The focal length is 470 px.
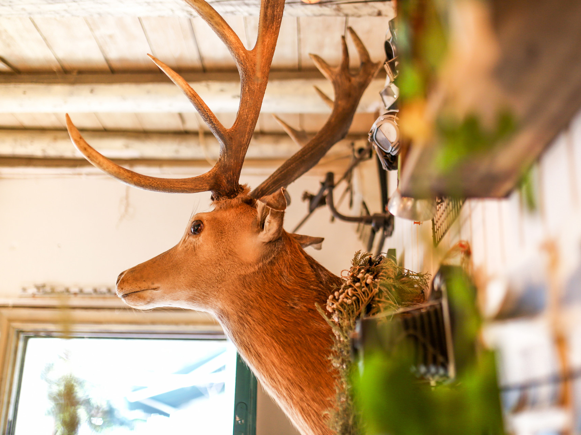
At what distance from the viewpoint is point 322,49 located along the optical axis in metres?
2.30

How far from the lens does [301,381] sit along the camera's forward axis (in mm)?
1077

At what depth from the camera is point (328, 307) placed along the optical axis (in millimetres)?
1047

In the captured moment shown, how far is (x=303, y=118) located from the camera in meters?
2.91

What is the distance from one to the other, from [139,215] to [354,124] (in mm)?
1593

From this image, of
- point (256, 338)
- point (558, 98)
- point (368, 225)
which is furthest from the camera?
point (368, 225)

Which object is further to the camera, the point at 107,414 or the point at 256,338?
the point at 107,414

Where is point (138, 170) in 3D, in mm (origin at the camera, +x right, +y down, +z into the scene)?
(-1094, -336, 3371)

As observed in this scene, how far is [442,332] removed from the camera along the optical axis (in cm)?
57

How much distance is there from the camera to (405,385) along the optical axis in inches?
11.5

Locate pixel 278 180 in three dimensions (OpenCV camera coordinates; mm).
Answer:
(-40, -122, 1547)

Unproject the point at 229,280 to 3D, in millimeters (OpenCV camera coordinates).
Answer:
(-165, 172, 1276)

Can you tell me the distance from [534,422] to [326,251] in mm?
2558

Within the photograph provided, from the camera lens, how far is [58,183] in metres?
3.39

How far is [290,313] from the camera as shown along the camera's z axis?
3.91 feet

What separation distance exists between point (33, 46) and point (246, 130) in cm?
165

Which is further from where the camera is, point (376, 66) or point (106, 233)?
point (106, 233)

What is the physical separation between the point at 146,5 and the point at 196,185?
0.98m

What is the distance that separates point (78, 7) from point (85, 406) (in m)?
2.32

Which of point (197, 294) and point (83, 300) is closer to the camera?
point (197, 294)

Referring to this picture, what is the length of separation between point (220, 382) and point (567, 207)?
278 cm

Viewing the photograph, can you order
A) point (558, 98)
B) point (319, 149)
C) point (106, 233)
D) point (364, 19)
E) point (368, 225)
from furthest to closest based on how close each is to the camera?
point (106, 233) > point (368, 225) > point (364, 19) > point (319, 149) > point (558, 98)

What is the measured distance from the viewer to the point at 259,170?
3.29 metres
